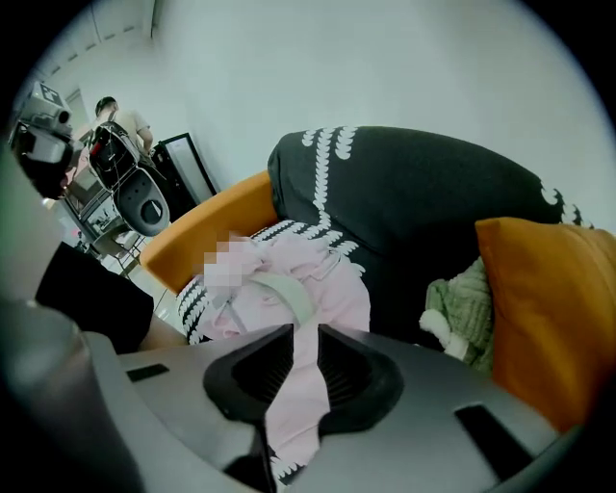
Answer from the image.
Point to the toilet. I'd need a view that shows the toilet, and this one doesn't.
